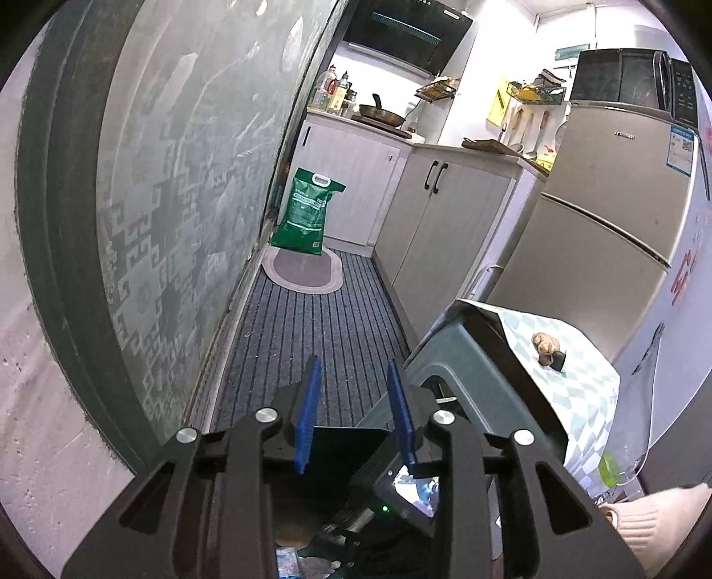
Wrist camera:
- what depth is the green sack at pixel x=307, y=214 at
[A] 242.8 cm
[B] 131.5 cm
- B
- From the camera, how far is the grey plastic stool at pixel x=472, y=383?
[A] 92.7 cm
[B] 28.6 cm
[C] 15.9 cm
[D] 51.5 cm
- B
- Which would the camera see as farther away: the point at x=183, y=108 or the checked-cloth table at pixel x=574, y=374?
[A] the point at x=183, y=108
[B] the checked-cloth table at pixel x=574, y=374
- B
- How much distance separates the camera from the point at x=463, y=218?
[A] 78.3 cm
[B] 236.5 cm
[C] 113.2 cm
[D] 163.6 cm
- A
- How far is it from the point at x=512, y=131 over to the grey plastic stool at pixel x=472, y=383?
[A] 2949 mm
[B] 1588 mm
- B
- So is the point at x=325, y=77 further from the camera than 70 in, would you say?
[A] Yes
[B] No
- B
